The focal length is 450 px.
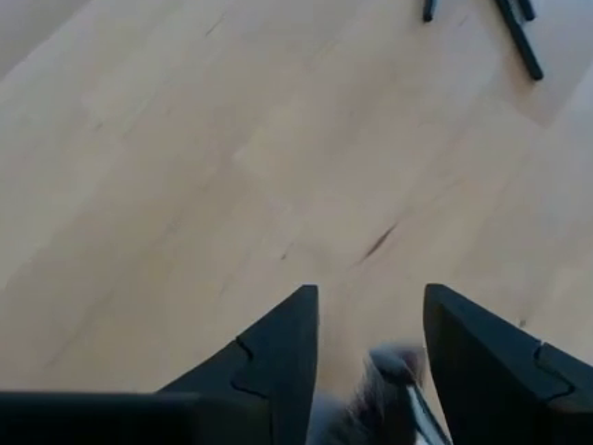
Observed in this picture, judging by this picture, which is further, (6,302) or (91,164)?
(91,164)

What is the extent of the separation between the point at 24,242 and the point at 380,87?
227 mm

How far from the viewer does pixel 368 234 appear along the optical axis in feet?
0.83

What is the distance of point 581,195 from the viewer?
0.26 m

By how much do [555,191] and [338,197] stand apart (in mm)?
133

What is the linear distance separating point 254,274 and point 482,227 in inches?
5.28

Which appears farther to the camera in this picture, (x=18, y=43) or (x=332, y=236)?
(x=18, y=43)

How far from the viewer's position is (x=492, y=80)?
0.28 metres

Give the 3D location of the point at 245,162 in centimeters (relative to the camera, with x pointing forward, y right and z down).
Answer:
(26.4, -3.0, -3.5)

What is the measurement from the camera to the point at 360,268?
248 millimetres

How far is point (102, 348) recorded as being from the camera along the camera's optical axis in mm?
235

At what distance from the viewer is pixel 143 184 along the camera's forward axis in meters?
0.26

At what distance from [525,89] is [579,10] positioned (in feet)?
0.27

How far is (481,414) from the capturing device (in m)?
0.07

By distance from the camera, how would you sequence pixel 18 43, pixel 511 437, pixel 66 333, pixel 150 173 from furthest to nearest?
pixel 18 43, pixel 150 173, pixel 66 333, pixel 511 437

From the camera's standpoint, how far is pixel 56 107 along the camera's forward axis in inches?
10.75

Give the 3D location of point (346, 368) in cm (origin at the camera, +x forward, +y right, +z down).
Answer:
(23.3, 2.7, 7.7)

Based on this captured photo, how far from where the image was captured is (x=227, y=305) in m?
0.24

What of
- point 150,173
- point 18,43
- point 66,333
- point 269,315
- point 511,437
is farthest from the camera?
point 18,43

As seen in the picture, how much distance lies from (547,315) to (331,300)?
4.78 inches

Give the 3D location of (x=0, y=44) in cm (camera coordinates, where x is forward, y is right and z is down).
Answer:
(28.4, -18.4, -11.1)

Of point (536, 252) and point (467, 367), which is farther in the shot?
point (536, 252)

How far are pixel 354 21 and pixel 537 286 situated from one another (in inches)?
7.93
